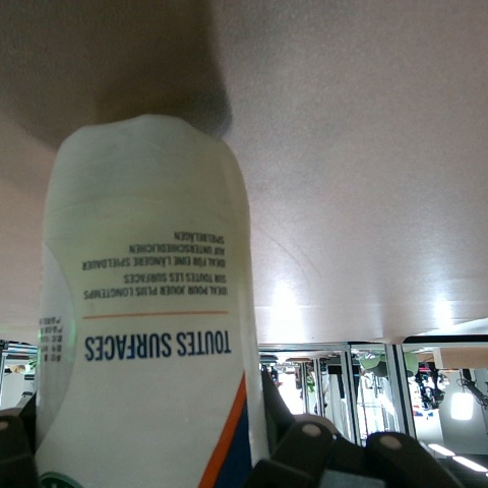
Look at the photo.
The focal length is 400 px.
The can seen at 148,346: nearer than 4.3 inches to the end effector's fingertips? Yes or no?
yes
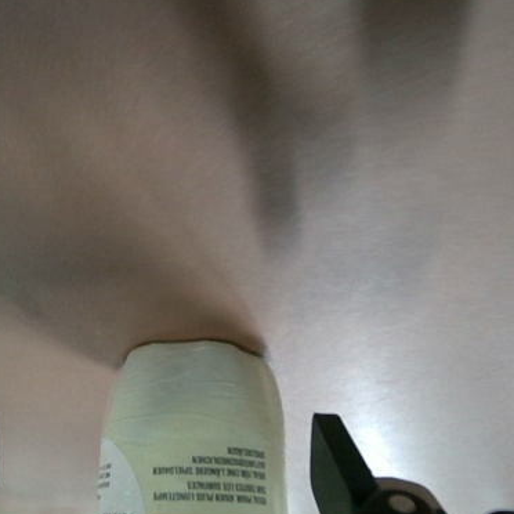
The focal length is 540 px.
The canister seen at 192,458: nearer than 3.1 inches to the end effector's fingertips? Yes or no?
yes
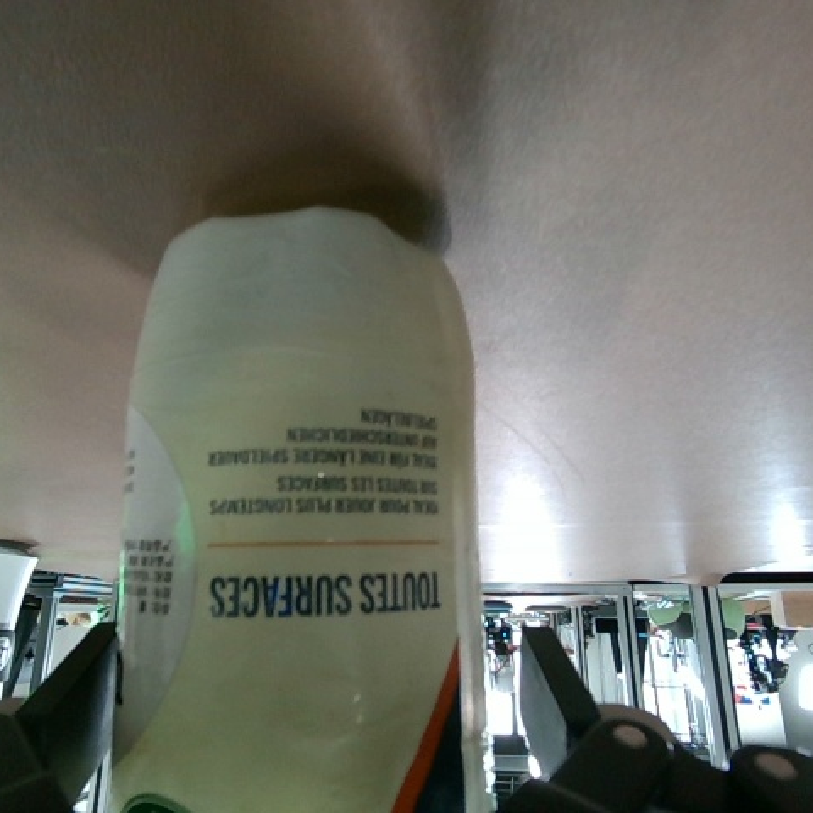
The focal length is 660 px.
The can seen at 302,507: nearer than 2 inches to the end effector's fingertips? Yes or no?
no
